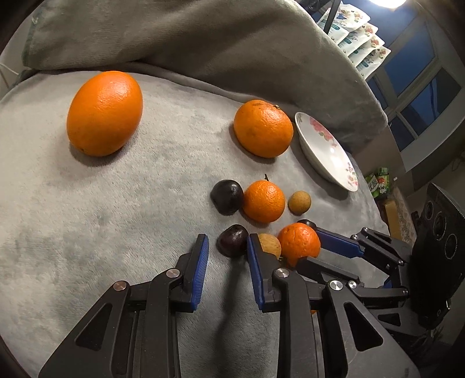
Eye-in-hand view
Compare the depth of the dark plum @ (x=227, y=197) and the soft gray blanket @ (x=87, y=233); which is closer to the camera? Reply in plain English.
Of the soft gray blanket @ (x=87, y=233) and the dark plum @ (x=227, y=197), the one nearer the lens is the soft gray blanket.
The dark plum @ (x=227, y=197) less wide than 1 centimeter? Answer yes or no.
No
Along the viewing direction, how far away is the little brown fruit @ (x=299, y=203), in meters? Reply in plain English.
The little brown fruit @ (x=299, y=203) lies at roughly 0.18 meters from the camera.
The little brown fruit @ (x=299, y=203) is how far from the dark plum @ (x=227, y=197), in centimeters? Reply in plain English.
Straight-line distance, the dark plum @ (x=227, y=197) to the little brown fruit @ (x=299, y=203): 9 centimeters.
